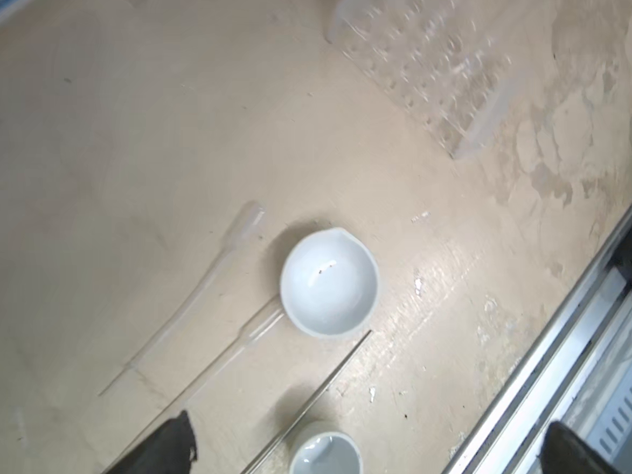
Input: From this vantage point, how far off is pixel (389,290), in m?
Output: 0.266 m.
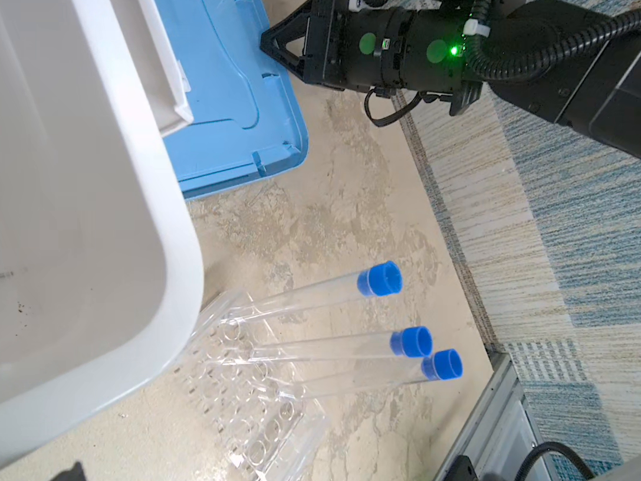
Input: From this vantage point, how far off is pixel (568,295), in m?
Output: 0.580 m.
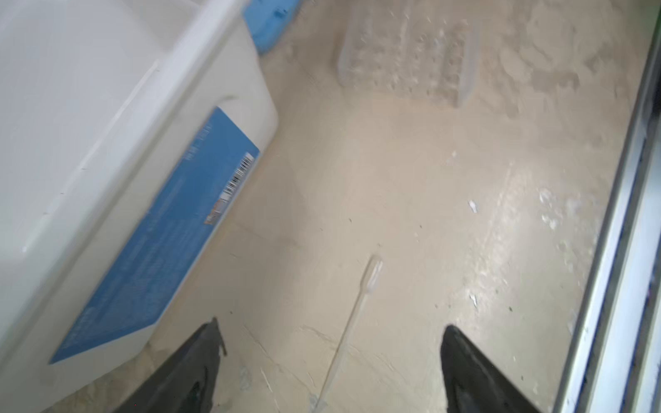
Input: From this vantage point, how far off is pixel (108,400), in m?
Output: 0.287 m.
